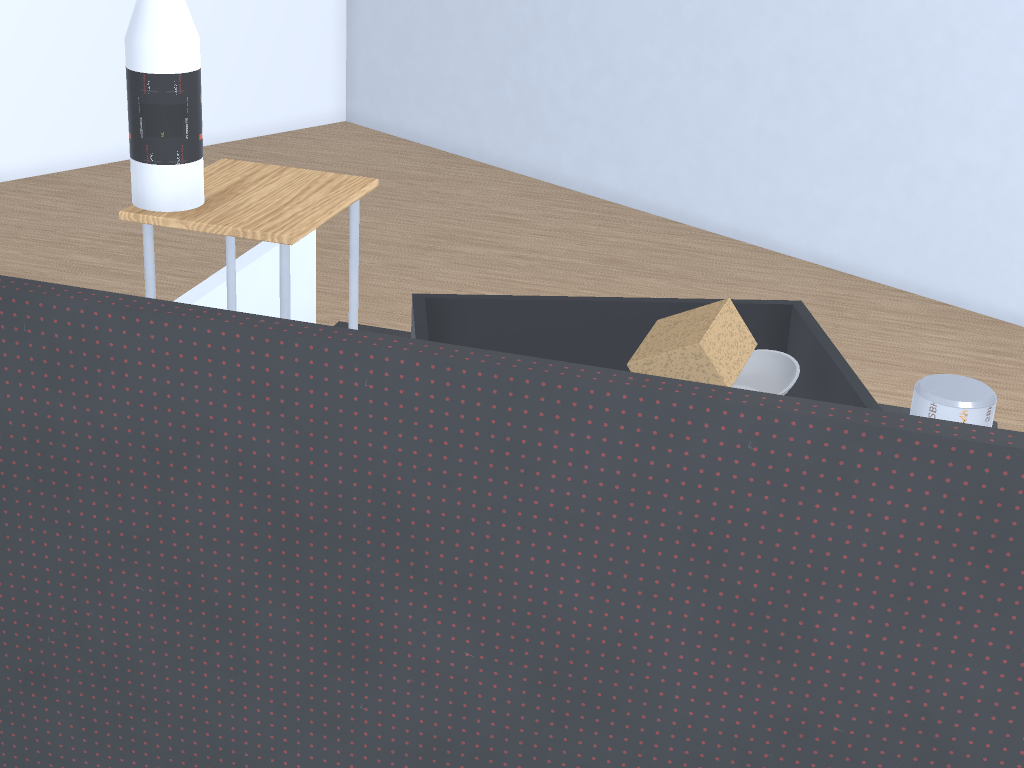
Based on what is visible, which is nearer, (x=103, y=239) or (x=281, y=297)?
(x=281, y=297)

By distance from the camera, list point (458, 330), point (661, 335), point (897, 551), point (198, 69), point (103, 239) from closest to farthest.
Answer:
1. point (897, 551)
2. point (198, 69)
3. point (661, 335)
4. point (458, 330)
5. point (103, 239)

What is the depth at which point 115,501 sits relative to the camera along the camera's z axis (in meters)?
0.875

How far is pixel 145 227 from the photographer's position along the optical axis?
4.282 ft

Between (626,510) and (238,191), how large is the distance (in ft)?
2.251

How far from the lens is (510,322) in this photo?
157.1 cm

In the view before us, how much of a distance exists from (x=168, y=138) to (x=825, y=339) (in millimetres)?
646

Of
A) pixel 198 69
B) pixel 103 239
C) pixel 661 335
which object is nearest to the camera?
pixel 198 69

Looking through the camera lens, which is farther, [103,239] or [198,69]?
[103,239]

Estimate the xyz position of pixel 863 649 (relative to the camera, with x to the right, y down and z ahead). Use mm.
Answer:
(176, 133, 778)

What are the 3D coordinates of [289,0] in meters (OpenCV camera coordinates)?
(-0.746, -1.286, 5.218)

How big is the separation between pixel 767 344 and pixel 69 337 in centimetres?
91.3

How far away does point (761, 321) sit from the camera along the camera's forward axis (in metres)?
1.594

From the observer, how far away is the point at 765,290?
408.7 cm

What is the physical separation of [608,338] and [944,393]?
345mm

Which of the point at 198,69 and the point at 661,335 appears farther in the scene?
the point at 661,335

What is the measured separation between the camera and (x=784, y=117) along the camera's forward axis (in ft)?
14.002

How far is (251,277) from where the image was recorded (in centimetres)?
163.9

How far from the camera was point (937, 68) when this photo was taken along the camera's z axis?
3915mm

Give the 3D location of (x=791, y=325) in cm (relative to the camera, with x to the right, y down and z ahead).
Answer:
(28.6, -6.0, 159.3)

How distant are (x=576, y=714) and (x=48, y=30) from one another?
165.62 inches

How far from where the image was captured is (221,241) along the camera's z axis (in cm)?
423.7

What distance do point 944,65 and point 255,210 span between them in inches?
116.87
